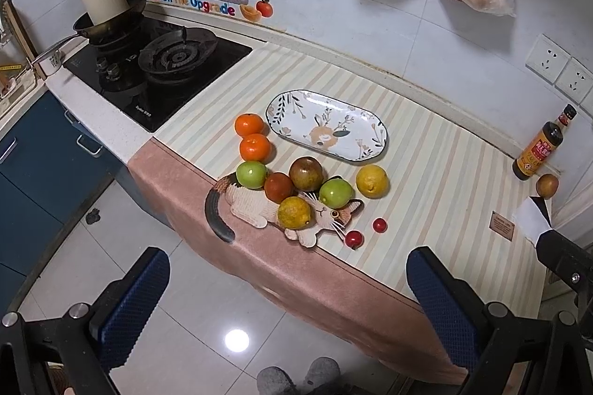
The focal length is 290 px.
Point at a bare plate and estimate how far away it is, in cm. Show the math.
Location: (325, 124)
Edge pixels: (268, 105), (386, 146)
Size in pixels = √((386 − 268)² + (146 − 105)²) = 125 px
True size ≈ 28.4 cm
Distance from the camera = focal length × true size ÷ size in pixels = 290 × 28.4 ÷ 125 = 65.9 cm
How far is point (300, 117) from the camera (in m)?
0.665
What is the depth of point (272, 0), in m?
0.740
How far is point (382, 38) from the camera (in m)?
0.647
